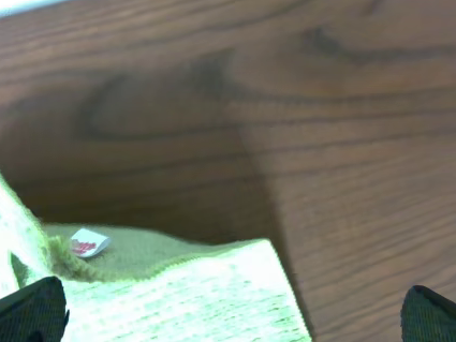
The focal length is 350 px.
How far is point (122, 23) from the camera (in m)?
0.24
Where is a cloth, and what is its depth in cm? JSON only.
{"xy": [184, 307], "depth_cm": 22.6}
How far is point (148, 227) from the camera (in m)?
0.23
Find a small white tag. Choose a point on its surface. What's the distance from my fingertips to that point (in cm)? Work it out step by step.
Where the fingertips would meet: at (231, 309), depth ≈ 9.5 cm
Small white tag: at (88, 241), depth ≈ 22.1 cm
Ahead = object depth − fingertip depth = 22.1 − 9.5 = 12.6 cm
Right of the fingertips ≈ -9.1 cm
Down from the fingertips ≈ 0.3 cm
Total distance = √(ahead² + right² + down²) = √(12.6² + (-9.1)² + 0.3²) = 15.5 cm
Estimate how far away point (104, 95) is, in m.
0.24
